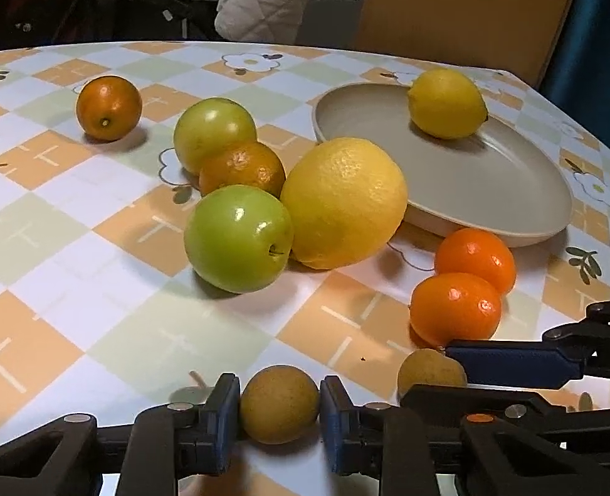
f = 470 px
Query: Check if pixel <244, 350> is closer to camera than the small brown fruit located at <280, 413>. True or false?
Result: false
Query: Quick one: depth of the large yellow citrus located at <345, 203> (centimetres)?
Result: 20.1 cm from the camera.
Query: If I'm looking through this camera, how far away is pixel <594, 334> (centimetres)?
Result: Looks like 14.9 cm.
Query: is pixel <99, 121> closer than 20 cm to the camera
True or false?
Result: false
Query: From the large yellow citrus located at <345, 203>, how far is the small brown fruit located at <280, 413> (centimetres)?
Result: roughly 9.7 cm
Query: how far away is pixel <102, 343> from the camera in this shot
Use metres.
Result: I'd say 0.173 m.
